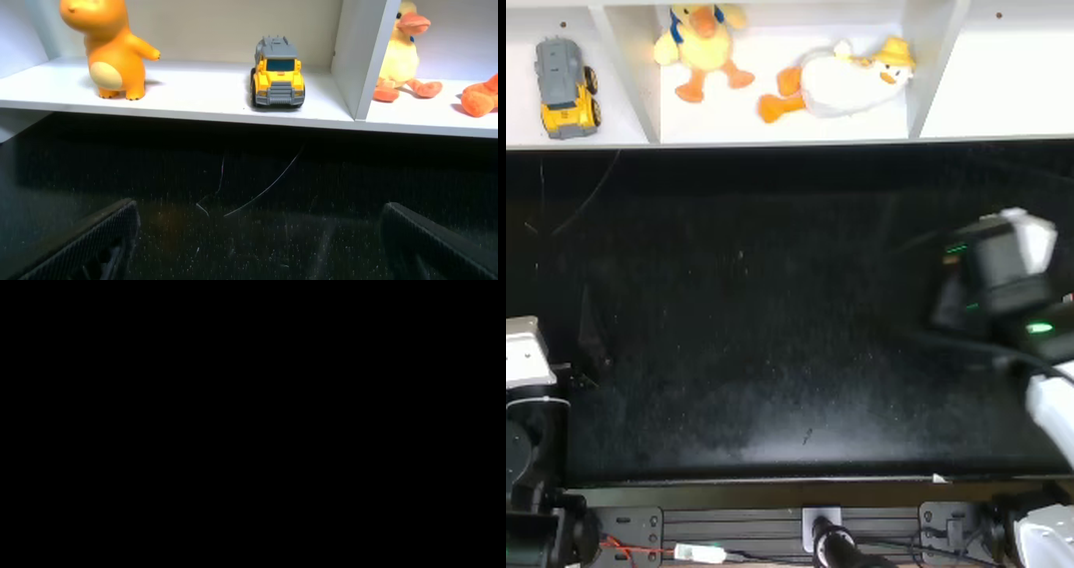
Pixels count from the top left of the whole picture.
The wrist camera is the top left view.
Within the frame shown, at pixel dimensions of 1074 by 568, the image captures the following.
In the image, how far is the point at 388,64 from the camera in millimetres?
317

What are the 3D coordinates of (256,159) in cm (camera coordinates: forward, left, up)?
(38.2, -2.0, -2.8)

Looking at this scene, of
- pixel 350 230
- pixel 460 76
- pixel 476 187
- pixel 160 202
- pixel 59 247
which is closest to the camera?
pixel 59 247

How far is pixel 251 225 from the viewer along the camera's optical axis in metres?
0.280

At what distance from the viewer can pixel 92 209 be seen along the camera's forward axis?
29.9 cm

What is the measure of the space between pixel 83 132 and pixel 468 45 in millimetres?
640

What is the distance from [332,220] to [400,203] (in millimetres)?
95

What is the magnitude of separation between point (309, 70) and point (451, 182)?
0.262m

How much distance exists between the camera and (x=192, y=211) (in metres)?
0.295

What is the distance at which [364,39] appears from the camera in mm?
272

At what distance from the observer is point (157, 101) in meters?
0.329

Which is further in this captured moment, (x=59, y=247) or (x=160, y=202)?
(x=160, y=202)

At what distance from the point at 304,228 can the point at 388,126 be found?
5.97 inches

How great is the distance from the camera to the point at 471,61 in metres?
0.388

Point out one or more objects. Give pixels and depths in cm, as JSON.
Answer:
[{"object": "white shelf", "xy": [203, 105], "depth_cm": 32.0}]

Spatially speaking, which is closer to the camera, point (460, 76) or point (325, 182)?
point (325, 182)

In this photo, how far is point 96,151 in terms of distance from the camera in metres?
0.398

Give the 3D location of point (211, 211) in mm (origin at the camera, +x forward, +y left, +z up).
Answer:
(297, 38, -84)
